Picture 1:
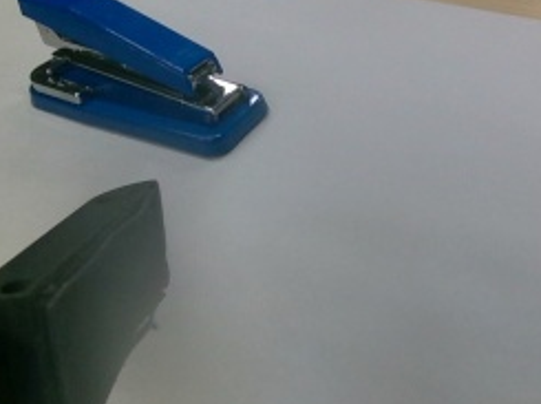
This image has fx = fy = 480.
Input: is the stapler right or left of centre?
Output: Left.
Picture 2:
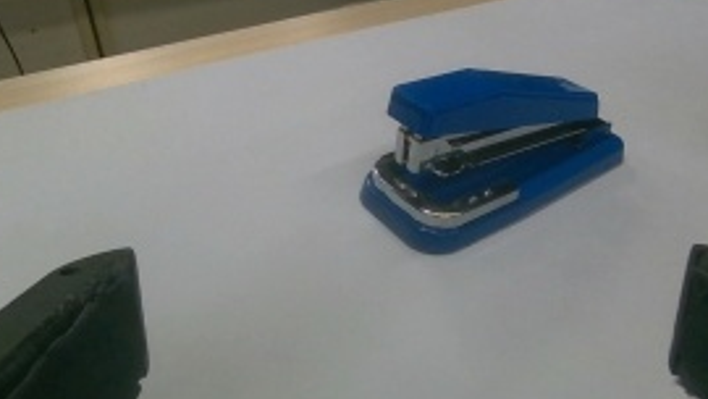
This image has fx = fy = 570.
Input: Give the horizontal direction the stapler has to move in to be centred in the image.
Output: Left.
